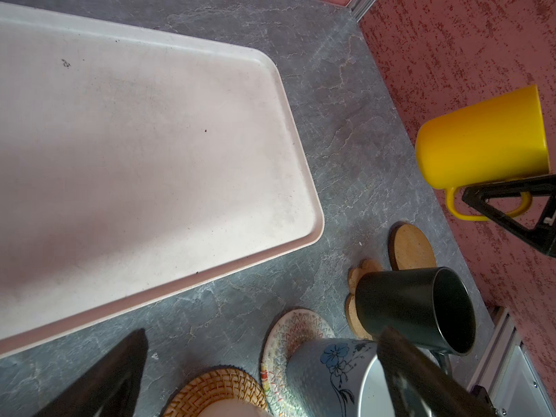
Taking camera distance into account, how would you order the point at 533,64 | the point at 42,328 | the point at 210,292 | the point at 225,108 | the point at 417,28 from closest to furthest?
the point at 42,328, the point at 210,292, the point at 225,108, the point at 533,64, the point at 417,28

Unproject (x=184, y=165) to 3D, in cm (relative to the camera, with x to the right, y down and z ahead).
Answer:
(-10.3, -4.4, 24.9)

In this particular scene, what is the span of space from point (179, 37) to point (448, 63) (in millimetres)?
525

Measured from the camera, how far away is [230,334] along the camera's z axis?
234mm

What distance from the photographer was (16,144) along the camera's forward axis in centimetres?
17.9

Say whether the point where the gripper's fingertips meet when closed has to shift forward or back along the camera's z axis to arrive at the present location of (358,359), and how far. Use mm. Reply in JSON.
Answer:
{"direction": "forward", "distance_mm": 86}

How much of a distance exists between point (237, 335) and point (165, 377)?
0.070 metres

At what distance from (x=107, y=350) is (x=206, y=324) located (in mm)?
80

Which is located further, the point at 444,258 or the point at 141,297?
the point at 444,258

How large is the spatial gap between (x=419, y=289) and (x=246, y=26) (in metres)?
0.409

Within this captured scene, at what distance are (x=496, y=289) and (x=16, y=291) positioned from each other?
0.783 metres

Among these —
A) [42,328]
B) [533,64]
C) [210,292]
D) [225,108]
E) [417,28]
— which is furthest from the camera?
[417,28]

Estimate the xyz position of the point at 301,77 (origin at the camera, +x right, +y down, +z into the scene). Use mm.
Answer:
(38, -206, 396)

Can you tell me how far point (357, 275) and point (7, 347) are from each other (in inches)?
13.76

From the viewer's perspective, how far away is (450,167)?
260mm

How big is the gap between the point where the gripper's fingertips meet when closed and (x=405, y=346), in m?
0.052

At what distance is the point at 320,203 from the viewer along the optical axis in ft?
1.128

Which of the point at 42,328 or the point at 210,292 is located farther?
the point at 210,292

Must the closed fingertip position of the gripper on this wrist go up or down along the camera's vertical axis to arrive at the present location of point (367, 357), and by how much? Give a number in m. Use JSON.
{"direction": "down", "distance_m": 0.053}

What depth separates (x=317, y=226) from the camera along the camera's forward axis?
1.050 ft

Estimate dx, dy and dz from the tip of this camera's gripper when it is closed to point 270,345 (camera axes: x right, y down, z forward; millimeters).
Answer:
(-1, 83, 151)

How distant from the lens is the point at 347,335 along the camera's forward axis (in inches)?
12.23

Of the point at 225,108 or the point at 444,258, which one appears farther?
the point at 444,258

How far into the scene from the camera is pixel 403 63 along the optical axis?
22.15 inches

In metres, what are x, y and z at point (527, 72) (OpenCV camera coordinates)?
(0.425, -0.218, 0.430)

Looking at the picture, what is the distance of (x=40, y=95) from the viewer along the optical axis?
0.196 metres

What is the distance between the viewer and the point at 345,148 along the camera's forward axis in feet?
1.332
